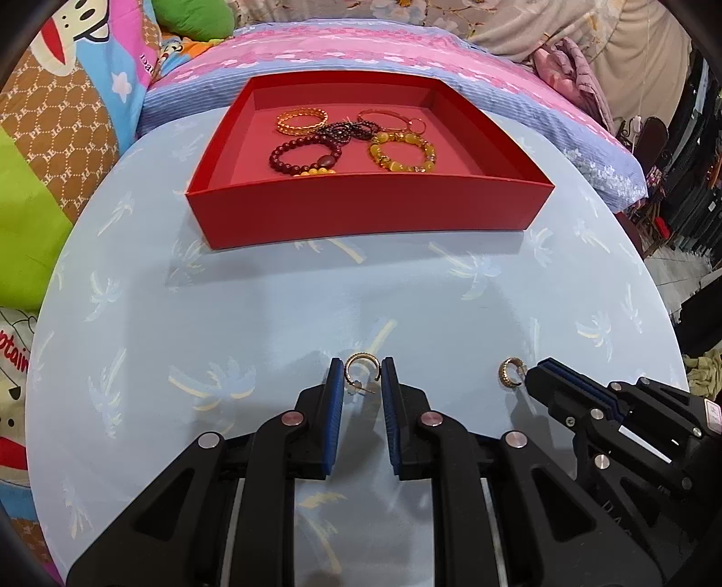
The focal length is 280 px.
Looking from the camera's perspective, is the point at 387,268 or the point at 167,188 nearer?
the point at 387,268

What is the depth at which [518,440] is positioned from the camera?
6.3cm

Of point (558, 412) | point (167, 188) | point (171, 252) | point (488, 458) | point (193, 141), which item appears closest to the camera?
point (488, 458)

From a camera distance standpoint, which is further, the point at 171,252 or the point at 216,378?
the point at 171,252

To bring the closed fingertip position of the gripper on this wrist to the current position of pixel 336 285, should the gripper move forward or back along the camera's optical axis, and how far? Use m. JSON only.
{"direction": "forward", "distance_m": 0.028}

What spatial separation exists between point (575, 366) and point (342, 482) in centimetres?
16.3

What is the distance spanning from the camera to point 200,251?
0.163 metres

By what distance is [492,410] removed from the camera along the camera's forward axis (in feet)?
0.421

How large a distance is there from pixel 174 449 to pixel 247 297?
0.096 metres

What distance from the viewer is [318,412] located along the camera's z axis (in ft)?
0.261

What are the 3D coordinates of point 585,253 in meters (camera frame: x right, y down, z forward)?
(0.214, -0.038, 0.199)

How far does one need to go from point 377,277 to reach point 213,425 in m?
0.123

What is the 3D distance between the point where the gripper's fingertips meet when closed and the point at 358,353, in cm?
1.0

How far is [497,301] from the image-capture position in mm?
163

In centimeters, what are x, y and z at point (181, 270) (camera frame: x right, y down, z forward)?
(-11.8, -1.5, 15.4)

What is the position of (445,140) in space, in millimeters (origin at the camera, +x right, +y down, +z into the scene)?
(93, -168, 262)

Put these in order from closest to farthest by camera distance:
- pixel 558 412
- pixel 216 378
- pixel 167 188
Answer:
pixel 558 412 → pixel 216 378 → pixel 167 188

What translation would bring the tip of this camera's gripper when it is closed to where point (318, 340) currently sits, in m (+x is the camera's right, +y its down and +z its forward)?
(-0.022, -0.010, 0.011)

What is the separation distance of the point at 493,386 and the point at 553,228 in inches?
6.71

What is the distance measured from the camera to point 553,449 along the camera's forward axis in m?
0.115

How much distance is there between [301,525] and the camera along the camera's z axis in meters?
0.093

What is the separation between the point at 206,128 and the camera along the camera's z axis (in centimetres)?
25.8

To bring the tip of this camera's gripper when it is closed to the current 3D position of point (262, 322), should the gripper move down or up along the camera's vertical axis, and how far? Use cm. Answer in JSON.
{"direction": "up", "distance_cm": 1.9}

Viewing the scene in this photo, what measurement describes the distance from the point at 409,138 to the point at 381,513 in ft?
0.983

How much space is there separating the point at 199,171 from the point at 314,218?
3.11 inches

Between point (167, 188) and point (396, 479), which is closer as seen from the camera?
point (396, 479)

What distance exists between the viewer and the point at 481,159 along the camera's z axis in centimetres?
23.5
